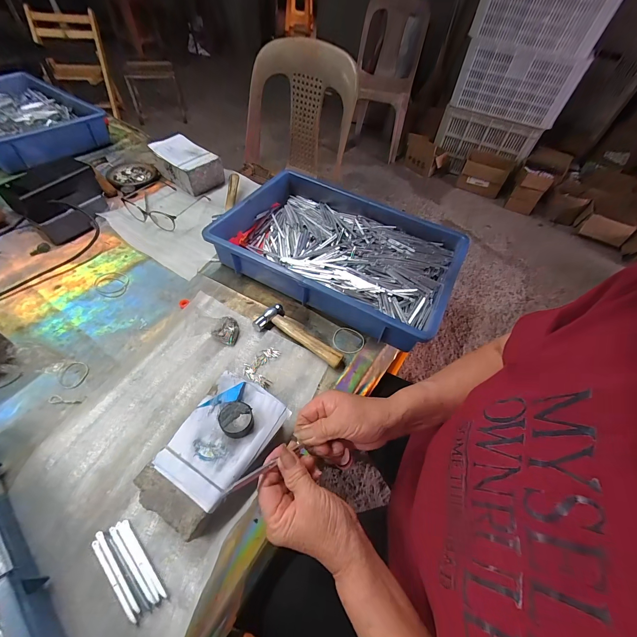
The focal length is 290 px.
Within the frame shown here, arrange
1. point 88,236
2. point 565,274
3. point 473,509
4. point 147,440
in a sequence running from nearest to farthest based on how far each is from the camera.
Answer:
1. point 473,509
2. point 147,440
3. point 88,236
4. point 565,274

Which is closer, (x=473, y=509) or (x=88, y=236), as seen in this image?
(x=473, y=509)

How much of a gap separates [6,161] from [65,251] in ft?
1.022

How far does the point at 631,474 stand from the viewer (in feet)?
0.509

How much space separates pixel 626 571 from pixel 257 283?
20.74 inches

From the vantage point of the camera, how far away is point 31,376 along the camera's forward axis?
0.405 meters

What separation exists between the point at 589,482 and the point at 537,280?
1389 mm

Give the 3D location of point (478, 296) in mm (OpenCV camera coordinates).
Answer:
(679, -94, 1234)

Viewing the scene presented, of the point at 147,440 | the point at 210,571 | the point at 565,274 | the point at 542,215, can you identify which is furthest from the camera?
the point at 542,215

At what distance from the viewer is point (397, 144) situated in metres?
1.721

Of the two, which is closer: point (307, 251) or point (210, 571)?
point (210, 571)

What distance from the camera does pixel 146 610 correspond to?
28.1 cm

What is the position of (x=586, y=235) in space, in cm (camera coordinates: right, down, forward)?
(125.3, -38.8, 136.3)

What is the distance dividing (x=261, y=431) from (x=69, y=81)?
7.408 feet

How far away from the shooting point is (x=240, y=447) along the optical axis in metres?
0.345

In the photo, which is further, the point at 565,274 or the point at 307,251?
the point at 565,274

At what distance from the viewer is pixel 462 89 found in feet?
4.529

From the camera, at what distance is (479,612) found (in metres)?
0.188

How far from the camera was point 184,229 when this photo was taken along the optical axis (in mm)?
612

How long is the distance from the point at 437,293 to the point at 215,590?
1.634 ft

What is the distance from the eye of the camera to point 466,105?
1424 mm

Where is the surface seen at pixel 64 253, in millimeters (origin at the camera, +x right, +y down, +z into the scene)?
(-479, -122, 550)

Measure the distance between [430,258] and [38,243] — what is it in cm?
73.7
